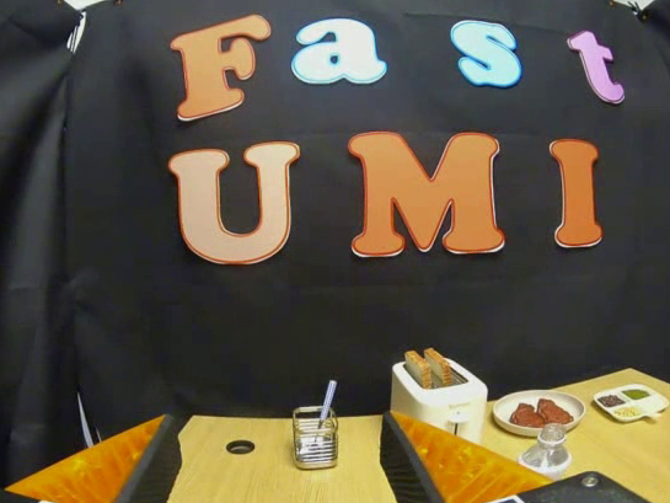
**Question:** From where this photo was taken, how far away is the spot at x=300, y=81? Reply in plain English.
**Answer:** It's roughly 33.8 in from the lens.

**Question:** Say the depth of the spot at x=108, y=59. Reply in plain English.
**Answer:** 33.8 in.

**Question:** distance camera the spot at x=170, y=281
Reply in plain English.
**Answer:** 33.3 in.

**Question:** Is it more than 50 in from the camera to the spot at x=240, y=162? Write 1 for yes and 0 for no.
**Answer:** 0

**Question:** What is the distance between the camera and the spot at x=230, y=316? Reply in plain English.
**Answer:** It's roughly 33.2 in from the lens.

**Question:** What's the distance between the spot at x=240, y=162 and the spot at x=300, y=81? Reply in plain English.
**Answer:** That's roughly 10.4 in.

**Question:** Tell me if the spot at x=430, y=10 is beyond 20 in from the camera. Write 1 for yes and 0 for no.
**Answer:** 1

